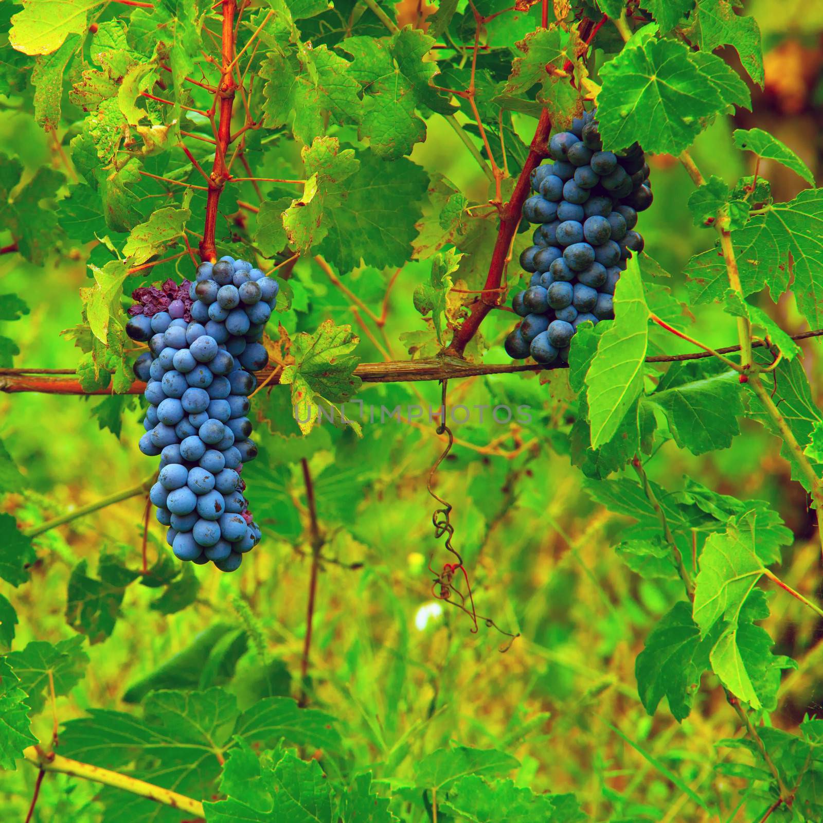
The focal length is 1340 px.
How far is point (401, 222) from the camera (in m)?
0.891
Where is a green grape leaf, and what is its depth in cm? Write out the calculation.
Position in the image: (619, 359)
Edges: (596, 448), (636, 260)
Apparent size = √((636 − 596)² + (448 − 260)²) = 192 px
Physical size ≈ 10.0 cm
Depth = focal length × physical size ÷ apparent size = 1340 × 10.0 ÷ 192 = 69.8 cm
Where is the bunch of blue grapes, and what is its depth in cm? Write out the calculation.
Position in the image: (205, 410)
Edges: (197, 563), (212, 264)
Apparent size = √((212 − 197)² + (563 − 264)²) = 299 px
Physical size ≈ 16.0 cm
Depth = focal length × physical size ÷ apparent size = 1340 × 16.0 ÷ 299 = 71.7 cm
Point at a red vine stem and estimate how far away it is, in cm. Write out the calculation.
Position in the image: (503, 239)
Edges: (461, 356), (547, 111)
Apparent size = √((547 − 461)² + (356 − 111)²) = 260 px
Physical size ≈ 15.7 cm
Depth = focal length × physical size ÷ apparent size = 1340 × 15.7 ÷ 260 = 80.9 cm
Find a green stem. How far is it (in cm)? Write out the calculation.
Position in the image: (666, 528)
Edges: (636, 457), (694, 596)
Apparent size = √((694 − 636)² + (596 − 457)²) = 151 px
Physical size ≈ 9.6 cm
Depth = focal length × physical size ÷ apparent size = 1340 × 9.6 ÷ 151 = 85.2 cm
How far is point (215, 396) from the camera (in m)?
0.721
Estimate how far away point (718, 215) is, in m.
0.764
